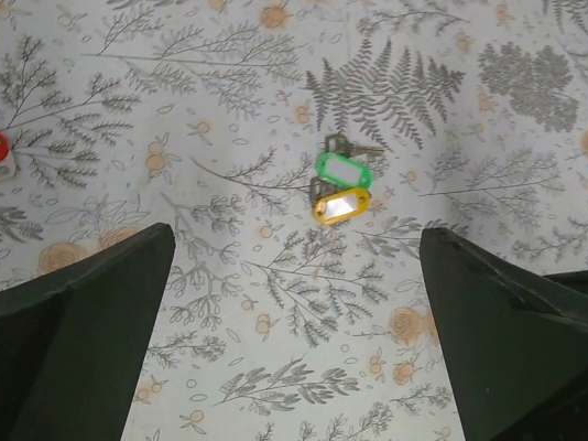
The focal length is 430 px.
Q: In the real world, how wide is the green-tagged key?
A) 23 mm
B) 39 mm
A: A
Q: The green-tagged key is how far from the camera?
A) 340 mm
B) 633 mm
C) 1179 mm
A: A
